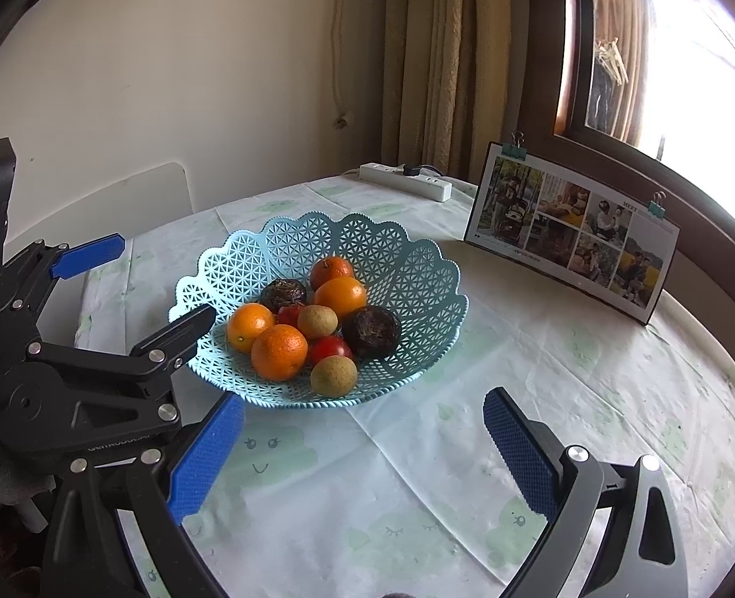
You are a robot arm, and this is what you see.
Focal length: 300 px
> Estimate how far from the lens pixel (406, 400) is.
19.8 centimetres
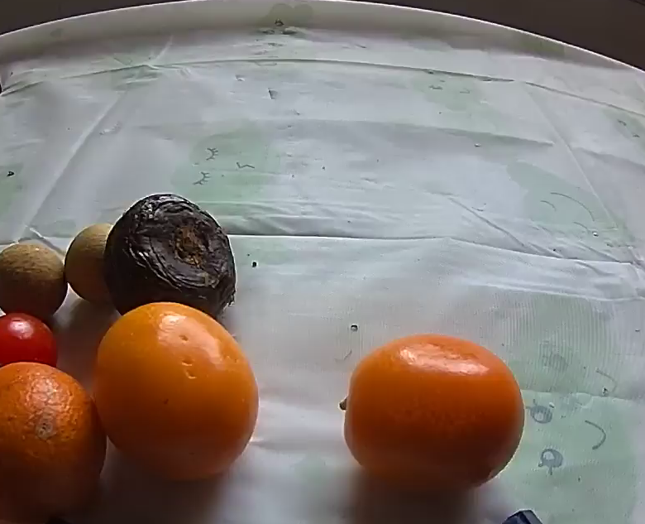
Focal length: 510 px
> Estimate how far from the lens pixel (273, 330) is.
14.9 centimetres
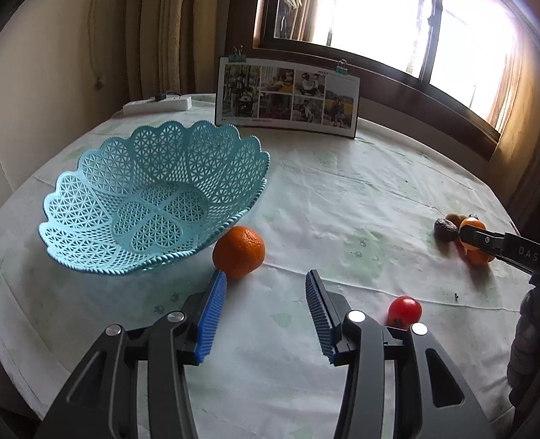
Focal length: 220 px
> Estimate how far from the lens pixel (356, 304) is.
15.6 centimetres
